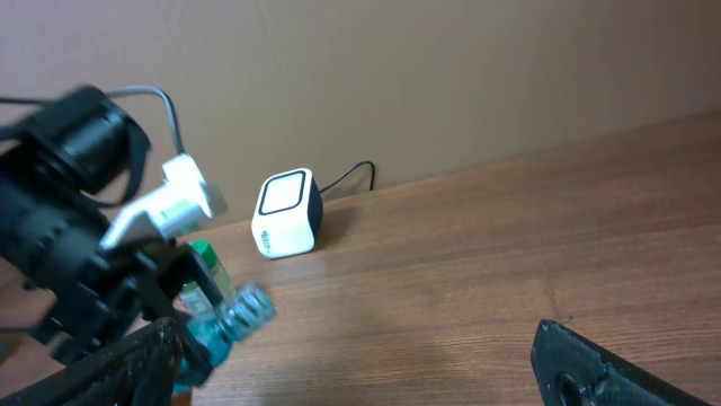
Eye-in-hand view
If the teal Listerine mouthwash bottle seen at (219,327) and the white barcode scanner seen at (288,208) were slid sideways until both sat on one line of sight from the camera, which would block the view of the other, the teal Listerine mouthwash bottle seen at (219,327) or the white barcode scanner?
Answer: the teal Listerine mouthwash bottle
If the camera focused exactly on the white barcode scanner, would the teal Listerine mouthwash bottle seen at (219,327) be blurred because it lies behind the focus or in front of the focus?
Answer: in front of the focus
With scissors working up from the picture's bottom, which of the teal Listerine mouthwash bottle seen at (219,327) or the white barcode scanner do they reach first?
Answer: the teal Listerine mouthwash bottle
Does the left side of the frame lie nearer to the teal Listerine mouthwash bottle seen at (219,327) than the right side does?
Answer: yes
